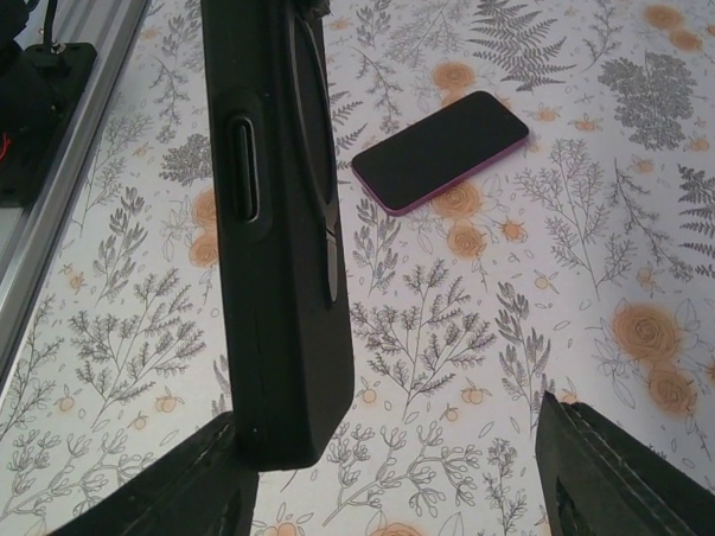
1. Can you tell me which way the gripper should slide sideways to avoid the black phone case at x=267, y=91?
right
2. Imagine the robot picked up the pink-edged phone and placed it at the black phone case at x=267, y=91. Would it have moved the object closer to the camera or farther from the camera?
closer
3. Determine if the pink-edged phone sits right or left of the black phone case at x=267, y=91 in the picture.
right
